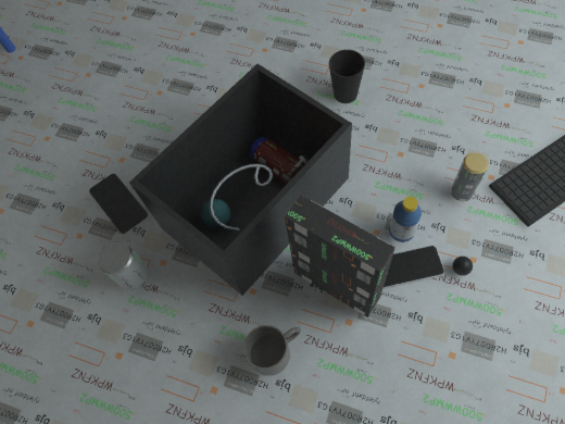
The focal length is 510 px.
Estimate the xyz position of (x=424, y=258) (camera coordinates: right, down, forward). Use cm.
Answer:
(31.4, 10.2, 112.7)

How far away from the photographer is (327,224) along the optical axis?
87.7 centimetres

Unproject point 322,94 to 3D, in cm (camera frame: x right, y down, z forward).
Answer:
(10.5, -31.0, 136.2)

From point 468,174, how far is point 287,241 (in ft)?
1.38

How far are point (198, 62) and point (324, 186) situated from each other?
1.875 feet

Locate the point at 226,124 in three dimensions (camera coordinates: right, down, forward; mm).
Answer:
(-124, -195, 1157)

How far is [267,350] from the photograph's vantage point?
3.509 ft

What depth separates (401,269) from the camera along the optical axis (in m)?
1.12

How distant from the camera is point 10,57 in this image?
150.8cm

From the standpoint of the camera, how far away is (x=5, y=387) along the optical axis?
108.6 centimetres

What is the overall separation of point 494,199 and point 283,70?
0.65m

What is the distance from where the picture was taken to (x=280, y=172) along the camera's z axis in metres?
1.20

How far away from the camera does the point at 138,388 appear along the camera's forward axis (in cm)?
106.2

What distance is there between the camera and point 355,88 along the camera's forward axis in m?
1.29

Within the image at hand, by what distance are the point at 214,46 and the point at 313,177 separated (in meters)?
0.63

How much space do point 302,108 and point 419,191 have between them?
0.34m

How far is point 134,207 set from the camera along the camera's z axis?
124.5 centimetres
